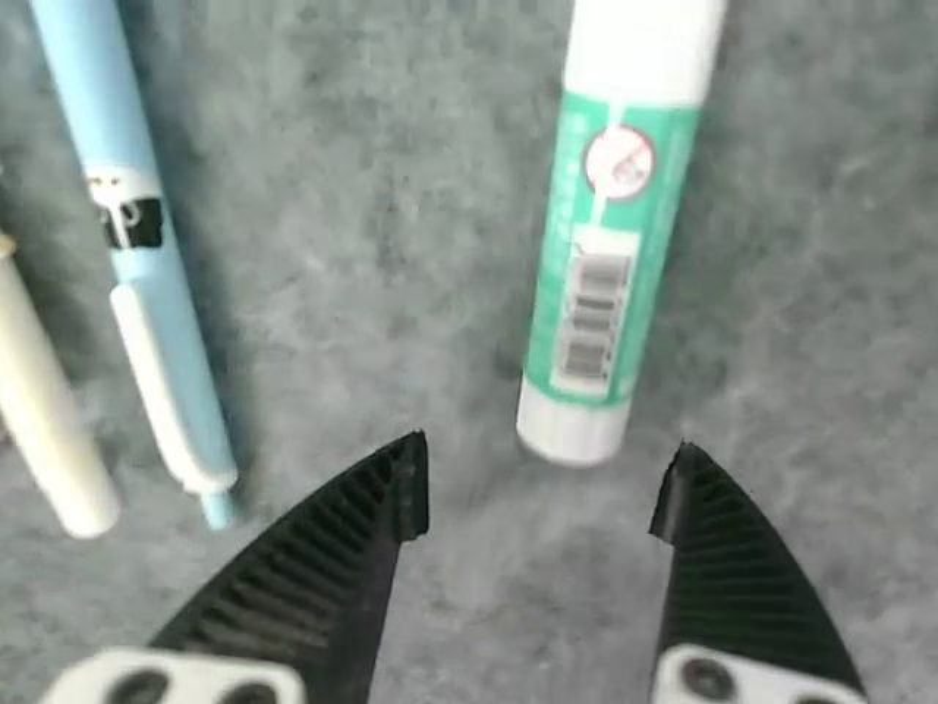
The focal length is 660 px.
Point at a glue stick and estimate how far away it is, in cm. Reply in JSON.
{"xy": [610, 222], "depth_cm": 9.9}
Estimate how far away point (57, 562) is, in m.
0.160
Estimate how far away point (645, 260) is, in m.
0.102
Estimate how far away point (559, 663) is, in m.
0.167
